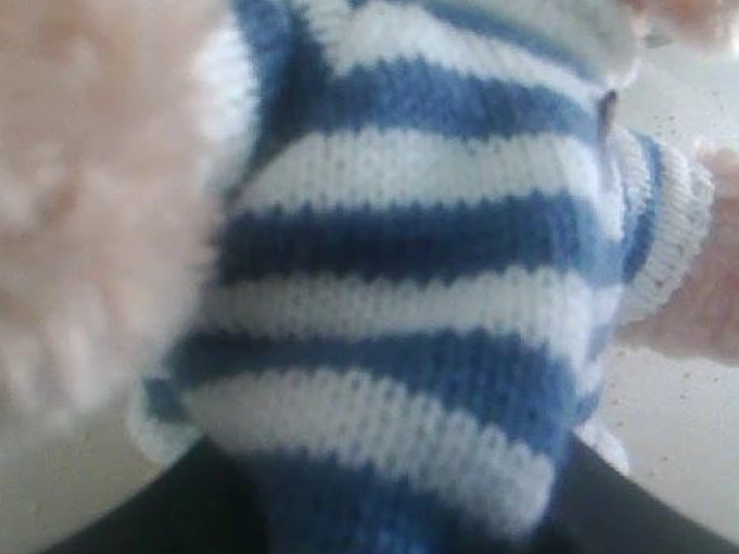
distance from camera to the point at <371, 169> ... 3.3in.
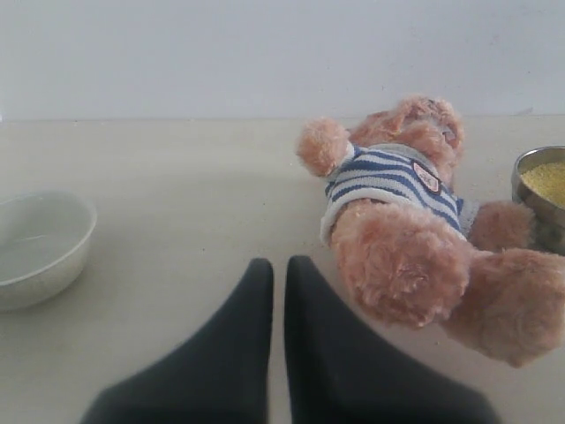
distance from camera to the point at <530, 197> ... 15.3in.
